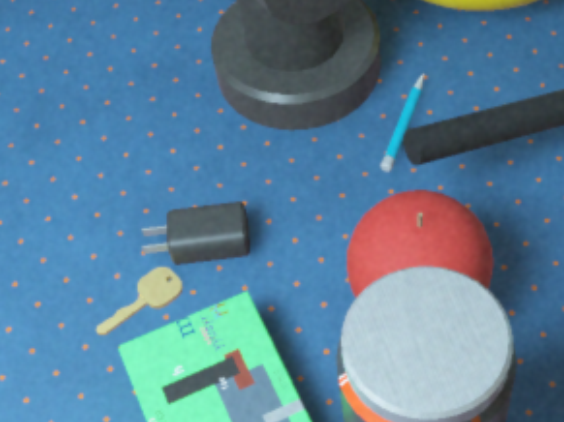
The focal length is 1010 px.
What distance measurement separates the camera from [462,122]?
22.81 inches

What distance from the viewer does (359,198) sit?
642mm

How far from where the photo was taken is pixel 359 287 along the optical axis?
1.804 ft

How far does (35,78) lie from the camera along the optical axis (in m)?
0.729

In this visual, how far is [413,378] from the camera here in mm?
409

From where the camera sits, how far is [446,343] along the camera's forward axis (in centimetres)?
41.6

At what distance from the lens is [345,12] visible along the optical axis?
2.256ft
